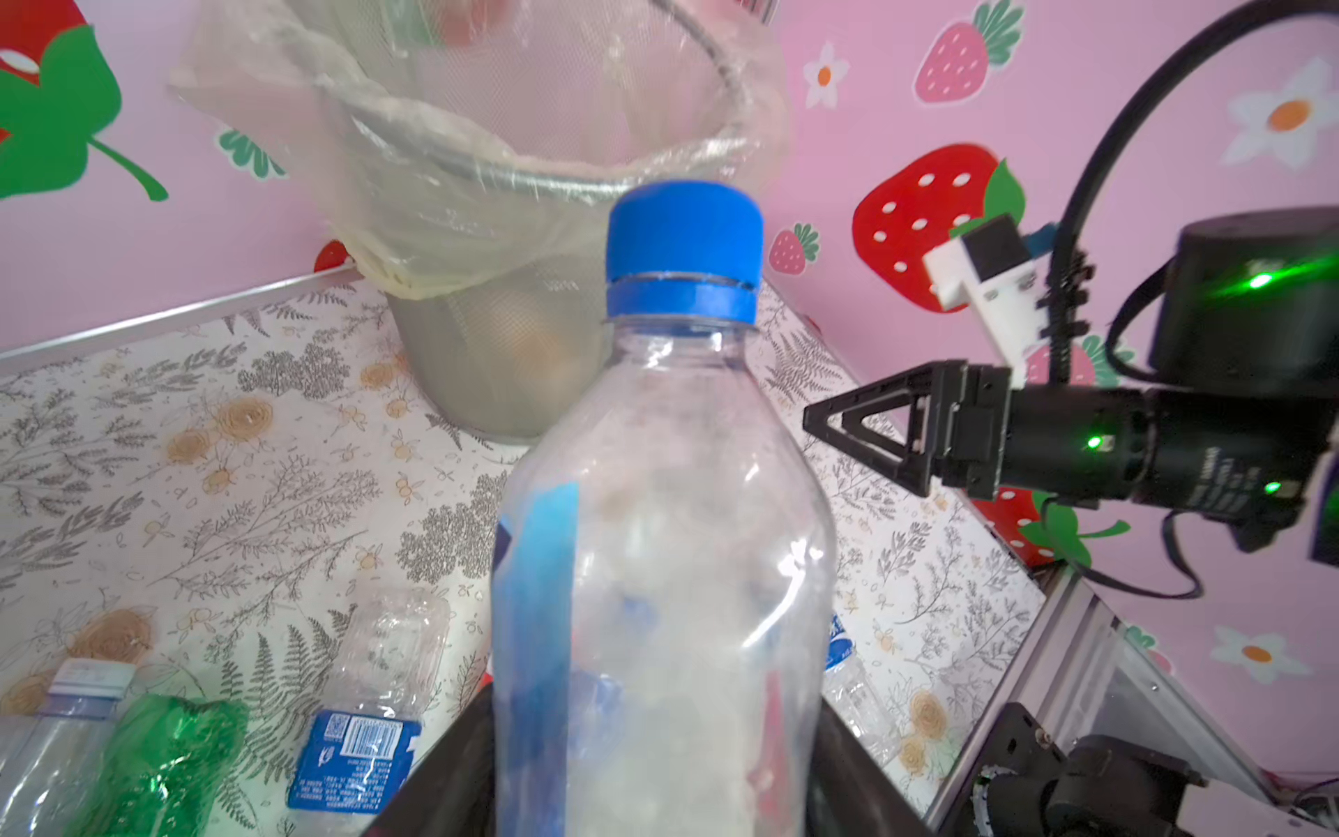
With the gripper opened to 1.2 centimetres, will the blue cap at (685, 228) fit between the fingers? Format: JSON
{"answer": false}
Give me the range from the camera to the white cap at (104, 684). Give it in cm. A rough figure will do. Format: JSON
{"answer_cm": 28}
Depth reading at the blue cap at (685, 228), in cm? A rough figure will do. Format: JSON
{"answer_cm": 8}
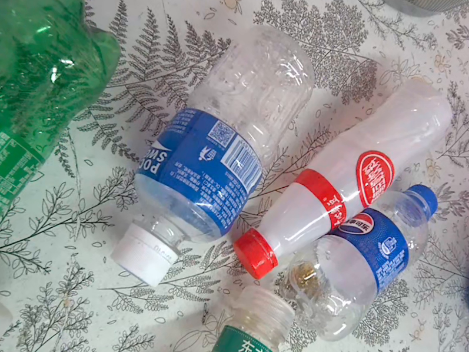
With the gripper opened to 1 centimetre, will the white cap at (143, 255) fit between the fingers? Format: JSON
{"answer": false}
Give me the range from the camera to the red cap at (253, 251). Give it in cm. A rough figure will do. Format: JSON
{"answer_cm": 27}
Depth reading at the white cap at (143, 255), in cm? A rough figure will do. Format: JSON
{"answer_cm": 21}
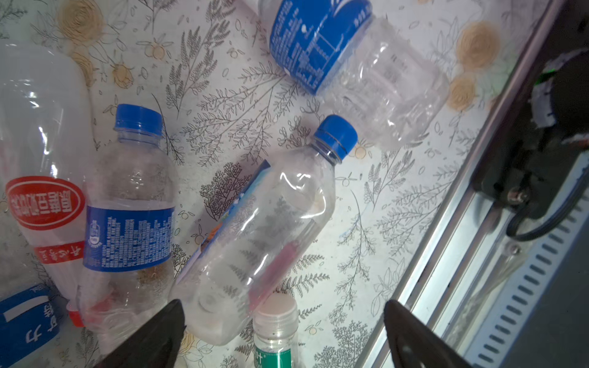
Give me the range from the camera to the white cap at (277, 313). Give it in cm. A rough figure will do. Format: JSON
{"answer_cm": 18}
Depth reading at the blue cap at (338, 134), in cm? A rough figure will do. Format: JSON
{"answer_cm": 15}
